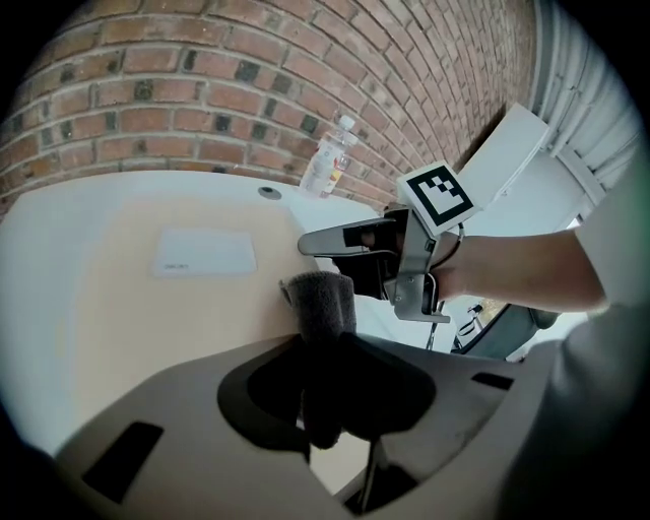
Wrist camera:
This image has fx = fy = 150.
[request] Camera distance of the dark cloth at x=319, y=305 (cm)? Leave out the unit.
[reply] 10
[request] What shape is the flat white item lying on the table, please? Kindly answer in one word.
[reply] Rectangular
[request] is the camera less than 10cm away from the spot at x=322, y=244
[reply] no
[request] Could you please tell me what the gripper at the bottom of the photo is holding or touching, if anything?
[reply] It appears to be holding a dark grey, fuzzy piece of cloth.
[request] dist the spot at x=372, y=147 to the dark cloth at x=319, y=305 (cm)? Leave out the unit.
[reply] 57
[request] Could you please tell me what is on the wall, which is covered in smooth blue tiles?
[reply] The wall is actually made of reddish-brown bricks rather than smooth blue tiles.
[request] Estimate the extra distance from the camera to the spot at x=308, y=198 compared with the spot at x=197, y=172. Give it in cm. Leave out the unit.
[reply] 15
